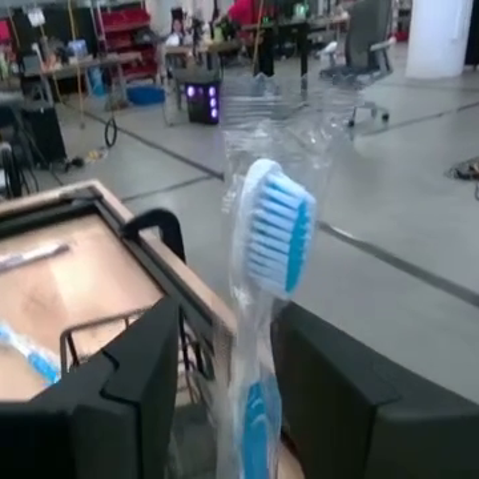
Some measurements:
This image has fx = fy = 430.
Point the gripper at the toothbrush seen at (x=1, y=333): going by the camera picture, up or down? down
Could you work out how far sideways the hand must move to line up with the toothbrush seen at (x=1, y=333)? (in centimetres) left: 18.2
How far in front of the tool tip does the toothbrush seen at (x=1, y=333) sit along the tool axis, ignoring sideways offset? (in centimetres) 25.2
